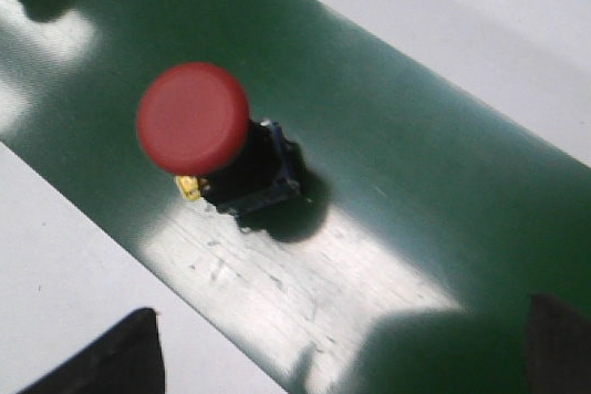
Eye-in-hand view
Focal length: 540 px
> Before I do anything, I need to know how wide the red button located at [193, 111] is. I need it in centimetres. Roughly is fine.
roughly 3 cm
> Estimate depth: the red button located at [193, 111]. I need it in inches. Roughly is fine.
Depth: 7 in.
